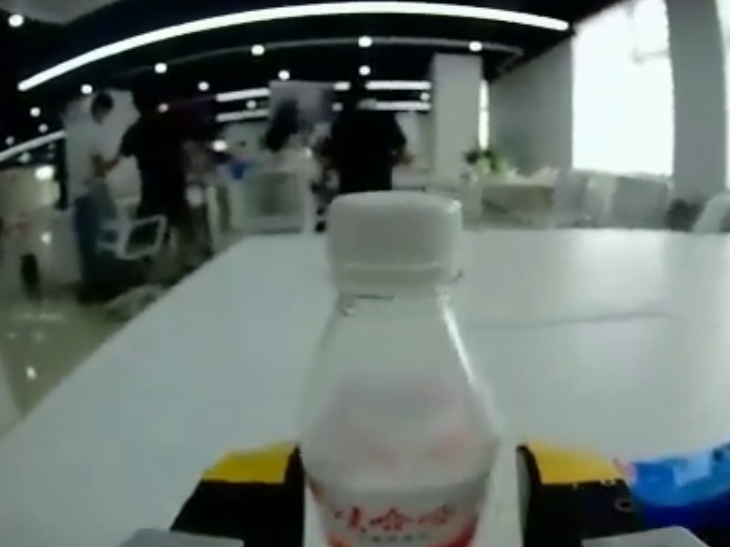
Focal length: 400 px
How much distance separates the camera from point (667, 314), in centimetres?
About 41.3 cm.

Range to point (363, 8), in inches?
About 132.7 in.

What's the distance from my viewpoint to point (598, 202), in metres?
About 2.155 m.

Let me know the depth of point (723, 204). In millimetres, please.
About 982 mm.

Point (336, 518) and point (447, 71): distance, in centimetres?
About 605.8 cm.

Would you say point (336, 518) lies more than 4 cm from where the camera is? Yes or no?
Yes.

